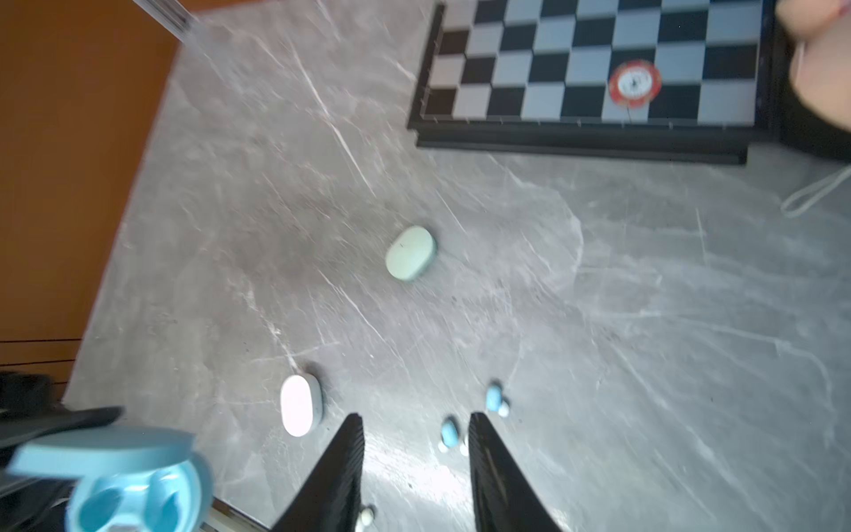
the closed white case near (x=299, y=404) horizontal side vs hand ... Left.
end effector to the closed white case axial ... 16.5 centimetres.
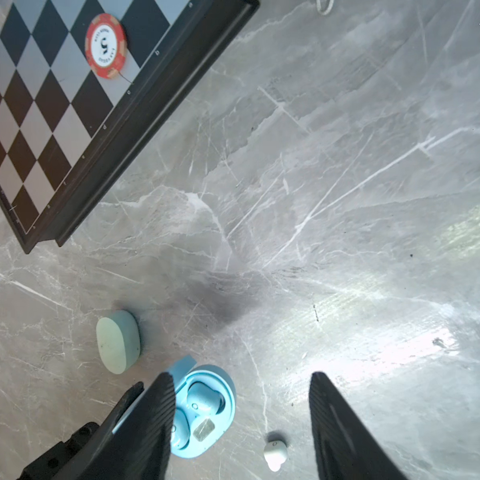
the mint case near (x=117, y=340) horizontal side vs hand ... Left.
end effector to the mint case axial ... 13.7 centimetres.
